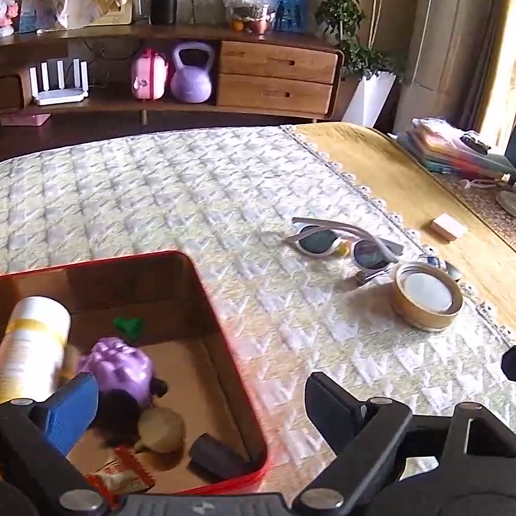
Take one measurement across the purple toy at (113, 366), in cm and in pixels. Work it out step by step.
Real size ≈ 4.2 cm
Endpoints: (89, 353), (150, 386)
Size in pixels = sqrt((150 - 89)^2 + (386 - 353)^2) = 69 px
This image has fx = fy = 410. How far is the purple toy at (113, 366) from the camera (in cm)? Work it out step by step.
Depth = focal length * real size / size in pixels = 410 * 4.2 / 69 = 25.0 cm
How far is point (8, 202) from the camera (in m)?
0.446
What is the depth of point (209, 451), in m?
0.238
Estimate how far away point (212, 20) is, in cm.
164.1
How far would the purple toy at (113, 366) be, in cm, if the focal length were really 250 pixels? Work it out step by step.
Depth = focal length * real size / size in pixels = 250 * 4.2 / 69 = 15.2 cm
